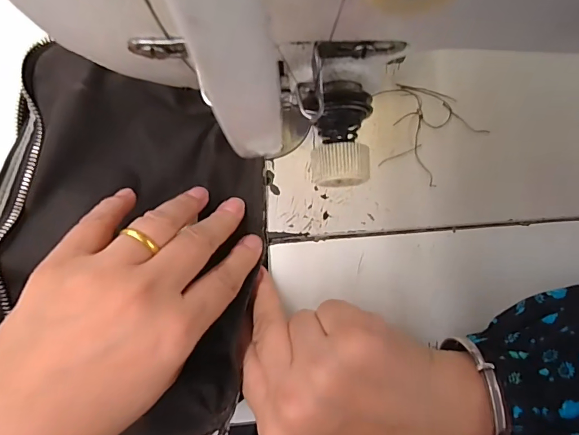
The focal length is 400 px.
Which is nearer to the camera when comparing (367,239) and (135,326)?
(135,326)

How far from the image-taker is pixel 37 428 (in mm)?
162

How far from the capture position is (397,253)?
258 millimetres

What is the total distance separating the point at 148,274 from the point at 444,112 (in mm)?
209

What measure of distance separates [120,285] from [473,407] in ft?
0.557

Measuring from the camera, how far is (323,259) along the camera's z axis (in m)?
0.259

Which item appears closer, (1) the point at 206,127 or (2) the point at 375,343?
(2) the point at 375,343

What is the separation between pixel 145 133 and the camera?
0.829 ft

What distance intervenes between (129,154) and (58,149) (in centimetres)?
3.8

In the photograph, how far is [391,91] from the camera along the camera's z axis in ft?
0.869

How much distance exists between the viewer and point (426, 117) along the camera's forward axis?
0.263 meters

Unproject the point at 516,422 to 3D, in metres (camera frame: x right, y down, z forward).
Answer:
(0.105, 0.095, 0.173)

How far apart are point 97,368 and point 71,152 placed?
13.7 centimetres

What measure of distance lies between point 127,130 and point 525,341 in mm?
255

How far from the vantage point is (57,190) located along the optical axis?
250 mm

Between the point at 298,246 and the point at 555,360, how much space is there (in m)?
0.154

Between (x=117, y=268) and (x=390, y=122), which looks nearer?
(x=117, y=268)

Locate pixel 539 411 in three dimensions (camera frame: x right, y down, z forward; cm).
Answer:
(11.7, 9.1, 17.5)

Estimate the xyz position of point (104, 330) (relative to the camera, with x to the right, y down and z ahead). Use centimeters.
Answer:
(-7.6, 4.7, 17.0)

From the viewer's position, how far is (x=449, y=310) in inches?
10.06

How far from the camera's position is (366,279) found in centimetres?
25.7
